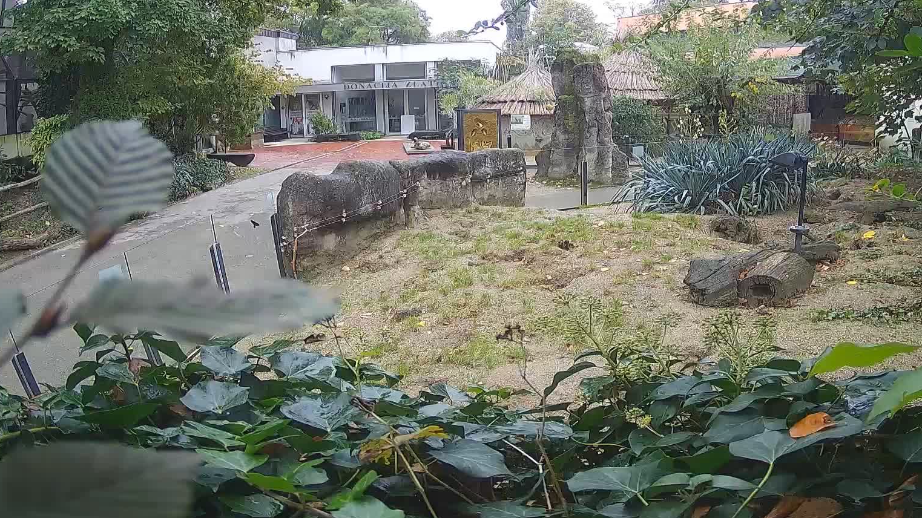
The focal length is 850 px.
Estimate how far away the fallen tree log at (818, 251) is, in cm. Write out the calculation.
Edge pixels: (800, 253), (840, 251)
Actual size ≈ 23.0 cm
Size in the image = √((840 − 800)² + (253 − 251)²) = 40 px
Depth = focal length × actual size ÷ size in the image = 850 × 23.0 ÷ 40 = 488.8 cm
